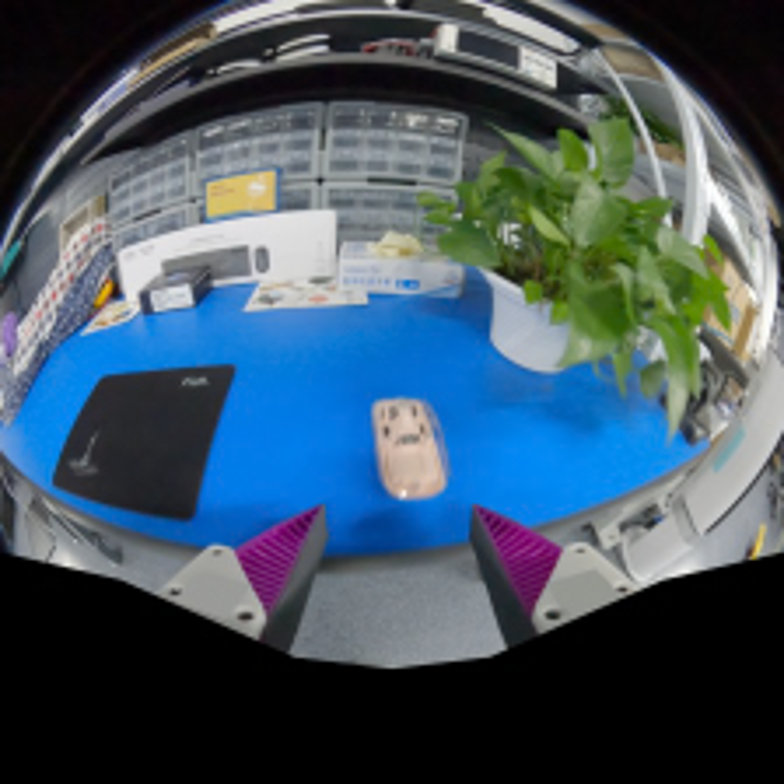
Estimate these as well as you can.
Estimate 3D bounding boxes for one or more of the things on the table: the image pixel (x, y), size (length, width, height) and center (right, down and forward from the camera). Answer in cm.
beige computer mouse: [407, 442], [9.9, 5.8, 1.8], [1.4, 4.7, 26.4] cm

